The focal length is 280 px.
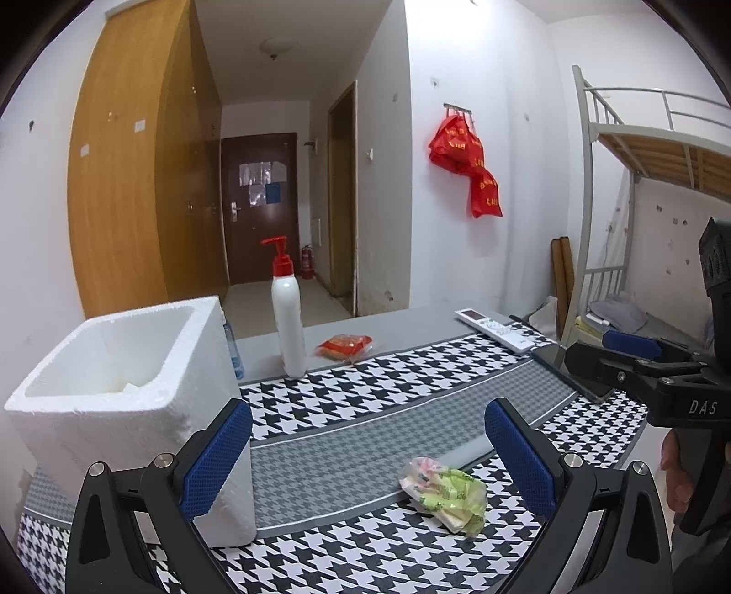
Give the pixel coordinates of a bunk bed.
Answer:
[664,156]

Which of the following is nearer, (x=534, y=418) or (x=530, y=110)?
(x=534, y=418)

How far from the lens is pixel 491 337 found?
1.654ft

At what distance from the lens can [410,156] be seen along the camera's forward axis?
126.1cm

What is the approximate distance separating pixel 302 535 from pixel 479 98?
197.0 centimetres

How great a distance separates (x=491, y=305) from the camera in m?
1.803

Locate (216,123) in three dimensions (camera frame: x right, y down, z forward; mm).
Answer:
(-1798, -2322, 2397)

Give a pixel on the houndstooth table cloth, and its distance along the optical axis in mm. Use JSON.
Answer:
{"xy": [366, 402], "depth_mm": 349}

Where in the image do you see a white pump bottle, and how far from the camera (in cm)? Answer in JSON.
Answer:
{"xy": [288, 320], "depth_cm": 36.4}

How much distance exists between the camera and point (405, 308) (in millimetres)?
1600

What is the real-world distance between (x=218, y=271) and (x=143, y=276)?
1.844 m

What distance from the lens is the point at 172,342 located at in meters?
0.231

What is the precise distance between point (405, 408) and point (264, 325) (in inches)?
88.90

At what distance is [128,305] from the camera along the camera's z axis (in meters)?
1.056

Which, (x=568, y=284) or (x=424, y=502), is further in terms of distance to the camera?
(x=568, y=284)

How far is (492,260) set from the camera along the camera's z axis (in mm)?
1668

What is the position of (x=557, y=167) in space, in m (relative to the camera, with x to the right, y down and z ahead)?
(1.523, -1.208, 1.630)

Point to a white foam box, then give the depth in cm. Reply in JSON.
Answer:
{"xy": [133, 407], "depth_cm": 9.5}

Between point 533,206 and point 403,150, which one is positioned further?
point 533,206

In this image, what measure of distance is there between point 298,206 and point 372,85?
2320mm

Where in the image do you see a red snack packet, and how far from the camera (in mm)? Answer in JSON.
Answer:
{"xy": [344, 346], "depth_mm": 441}

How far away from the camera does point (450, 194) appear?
1389 millimetres
